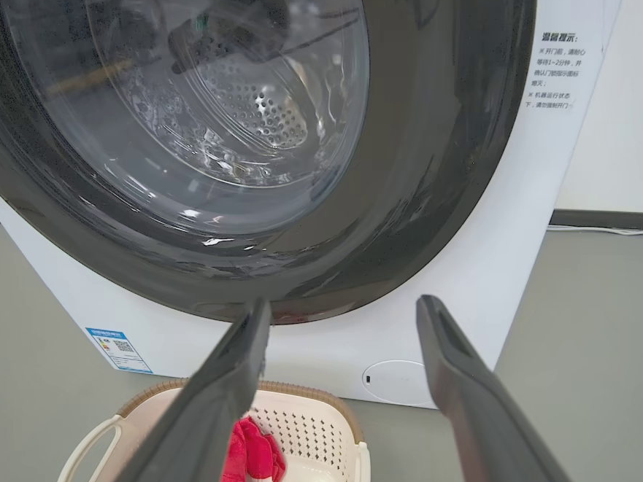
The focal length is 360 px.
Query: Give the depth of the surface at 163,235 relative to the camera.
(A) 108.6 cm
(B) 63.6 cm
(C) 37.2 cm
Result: C
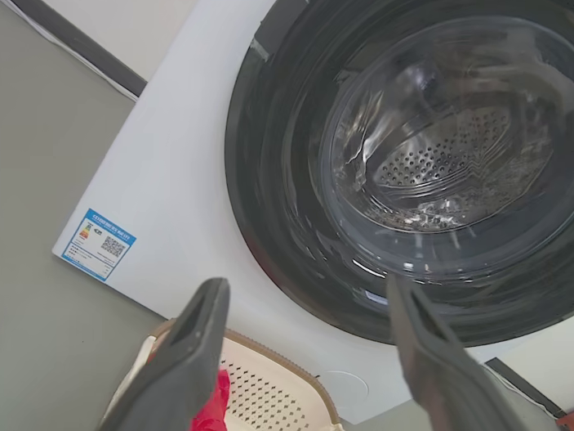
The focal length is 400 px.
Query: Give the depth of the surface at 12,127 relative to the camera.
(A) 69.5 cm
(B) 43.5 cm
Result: A
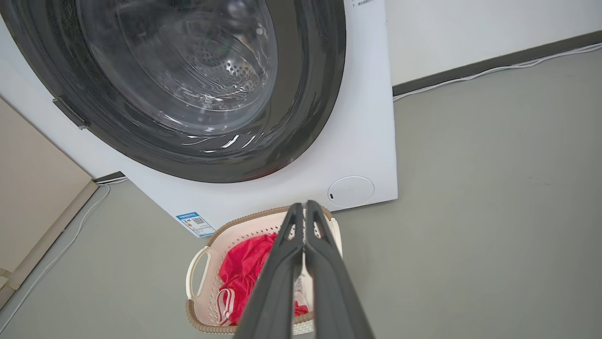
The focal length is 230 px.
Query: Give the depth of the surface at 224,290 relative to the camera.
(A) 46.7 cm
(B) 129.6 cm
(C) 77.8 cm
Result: A
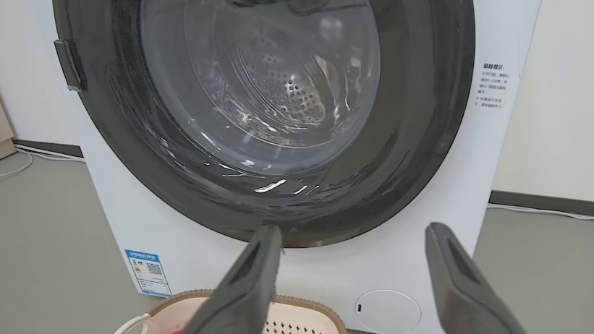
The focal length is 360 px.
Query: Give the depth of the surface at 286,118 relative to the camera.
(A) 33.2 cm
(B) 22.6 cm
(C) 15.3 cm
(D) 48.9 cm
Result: D
